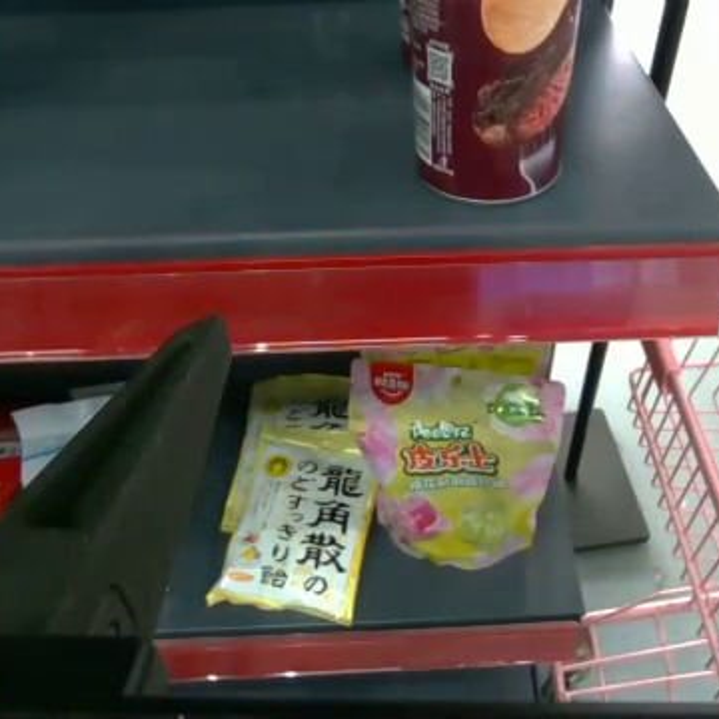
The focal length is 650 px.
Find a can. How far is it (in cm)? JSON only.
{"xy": [494, 46], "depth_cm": 23.8}
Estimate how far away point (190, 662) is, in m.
0.588
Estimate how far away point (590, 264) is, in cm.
27.8
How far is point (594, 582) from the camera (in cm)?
120.4
